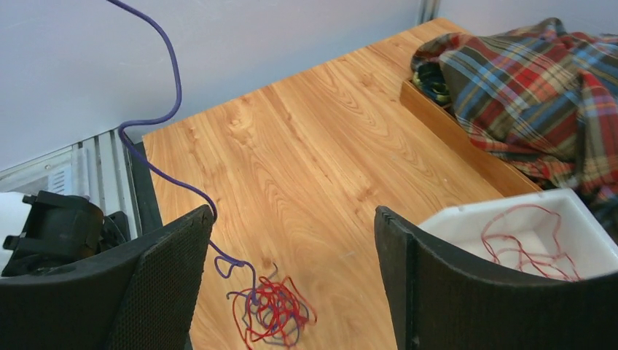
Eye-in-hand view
Operator: Length of the straight line joining the spot at pixel <254, 98> and the spot at pixel <440, 140> (cm)? Answer in a sentence.
Robot: The Euclidean distance from the spot at pixel <254, 98> to the spot at pixel <440, 140> measures 35.0 cm.
Operator: What depth does the camera see the spot at pixel <342, 291> at (cm)? Answer in a sentence.
Robot: The spot at pixel <342, 291> lies at roughly 37.8 cm from the camera.
Operator: Tell me how far into the scene the spot at pixel <254, 98> sits, measured from the camera. Report lengths in cm. Answer in a sentence.
Robot: The distance from the camera to the spot at pixel <254, 98> comes out to 61.6 cm.
Operator: Which has more distance from the camera: the spot at pixel <526, 87> or the spot at pixel <29, 84>? Answer in a sentence.
Robot: Looking at the spot at pixel <29, 84> and the spot at pixel <526, 87>, the one further back is the spot at pixel <29, 84>.
Operator: The spot at pixel <440, 140> closer than the spot at pixel <260, 108>?
Robot: Yes.
Operator: Camera-to-spot at pixel <243, 310> range (cm)? Answer in a sentence.
Robot: The image puts the spot at pixel <243, 310> at a depth of 37.7 cm.
Operator: Based on this photo, what's the distance between the spot at pixel <260, 108> and the spot at pixel <29, 84> (cm)? Answer in a sentence.
Robot: The distance of the spot at pixel <260, 108> from the spot at pixel <29, 84> is about 36.6 cm.
Operator: Calculate the distance from the spot at pixel <342, 291> to the spot at pixel <243, 310>. Report lengths in cm. Answer in a sentence.
Robot: The Euclidean distance from the spot at pixel <342, 291> to the spot at pixel <243, 310> measures 12.2 cm.
